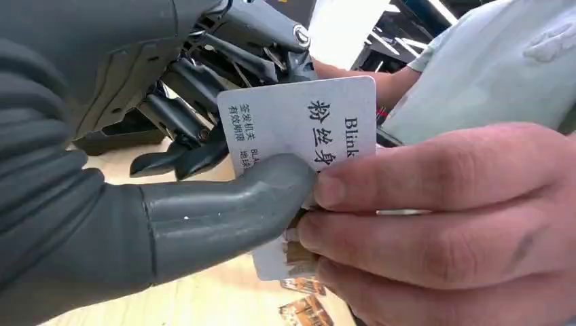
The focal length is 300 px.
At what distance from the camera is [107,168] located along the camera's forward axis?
1.480 ft

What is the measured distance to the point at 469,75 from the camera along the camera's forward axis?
50.2cm

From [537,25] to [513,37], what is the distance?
1.17 inches

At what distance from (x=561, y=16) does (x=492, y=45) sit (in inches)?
3.36

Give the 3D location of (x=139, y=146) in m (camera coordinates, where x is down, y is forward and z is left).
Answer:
(-0.033, 0.541, 0.273)

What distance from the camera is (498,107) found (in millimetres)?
447

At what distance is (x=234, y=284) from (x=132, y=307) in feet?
0.430

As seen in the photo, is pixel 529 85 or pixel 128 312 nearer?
pixel 128 312

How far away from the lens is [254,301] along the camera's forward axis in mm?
389

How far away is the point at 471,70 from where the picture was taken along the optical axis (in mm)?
502

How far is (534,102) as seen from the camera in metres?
0.415

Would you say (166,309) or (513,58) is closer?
(166,309)

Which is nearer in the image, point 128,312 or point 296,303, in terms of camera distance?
point 128,312

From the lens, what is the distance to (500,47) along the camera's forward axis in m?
0.472

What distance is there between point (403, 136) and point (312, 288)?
332 millimetres

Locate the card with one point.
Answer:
(299, 129)

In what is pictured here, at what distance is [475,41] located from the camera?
52.1 cm

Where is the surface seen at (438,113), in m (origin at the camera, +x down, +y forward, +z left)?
(-0.090, 0.522, -0.268)
